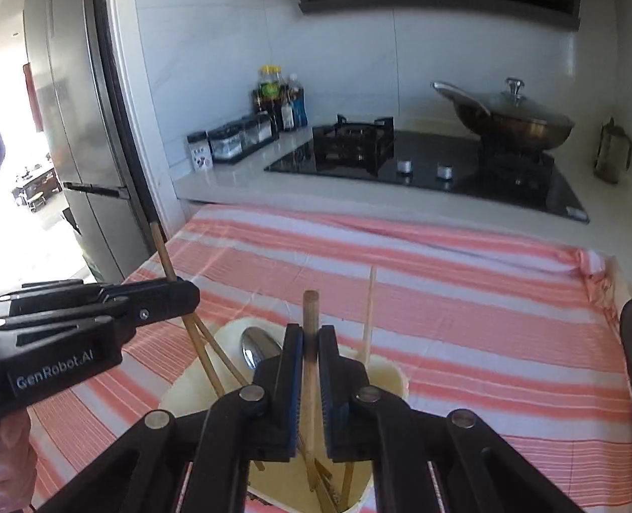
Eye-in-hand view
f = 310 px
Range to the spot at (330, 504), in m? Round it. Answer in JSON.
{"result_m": 0.21}
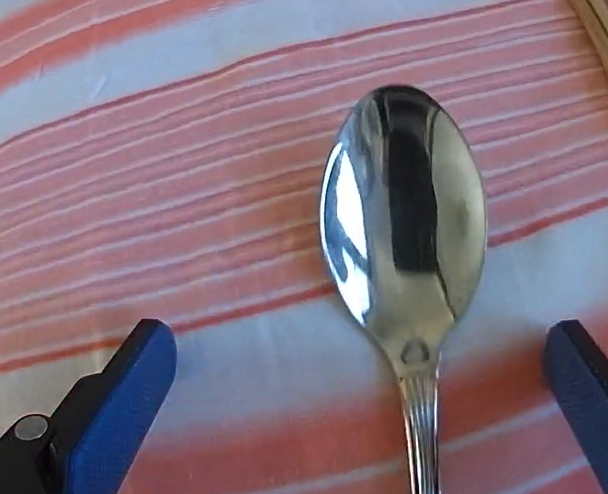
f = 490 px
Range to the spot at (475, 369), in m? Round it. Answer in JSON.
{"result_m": 0.11}
